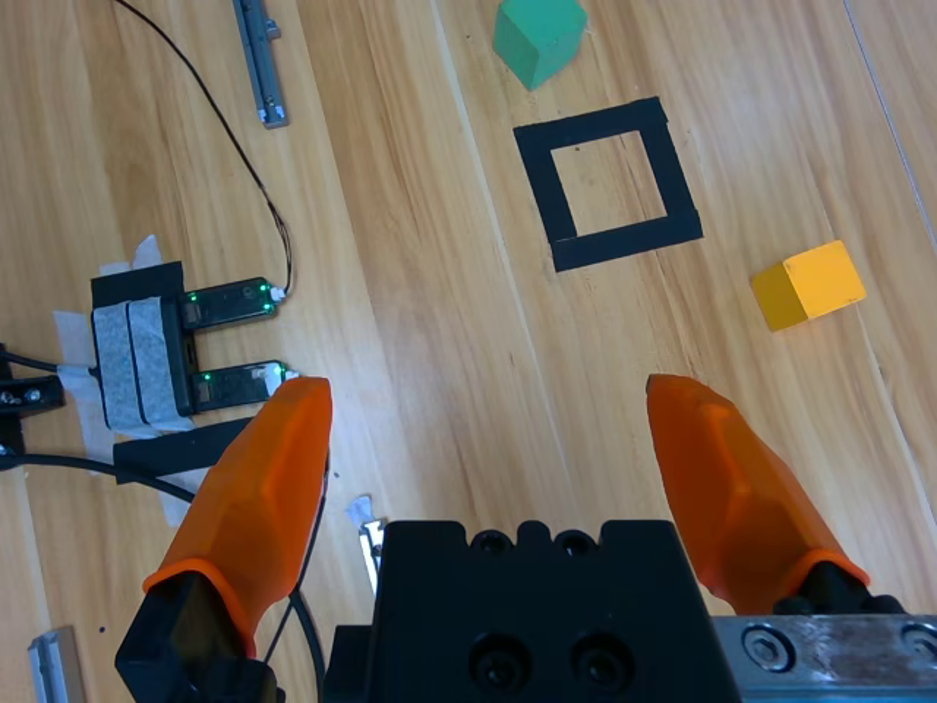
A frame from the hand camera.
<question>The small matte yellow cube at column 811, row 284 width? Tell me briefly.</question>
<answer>It measures about 0.038 meters.</answer>
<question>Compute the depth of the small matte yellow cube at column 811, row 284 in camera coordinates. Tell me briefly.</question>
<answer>Approximately 0.336 meters.</answer>
